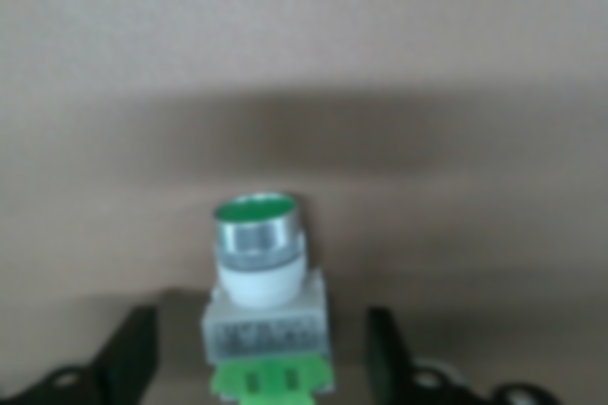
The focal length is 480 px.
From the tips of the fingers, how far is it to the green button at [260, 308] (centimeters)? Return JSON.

{"result_cm": 2.7}

